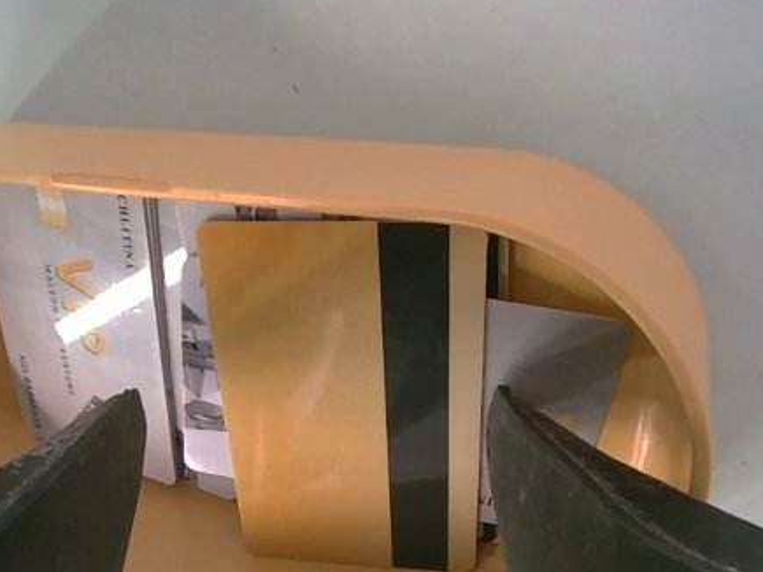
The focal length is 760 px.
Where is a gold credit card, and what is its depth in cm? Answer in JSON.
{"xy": [344, 299], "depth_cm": 14.5}
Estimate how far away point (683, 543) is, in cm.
7.8
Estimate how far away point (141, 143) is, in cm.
15.3
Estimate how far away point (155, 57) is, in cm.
16.1
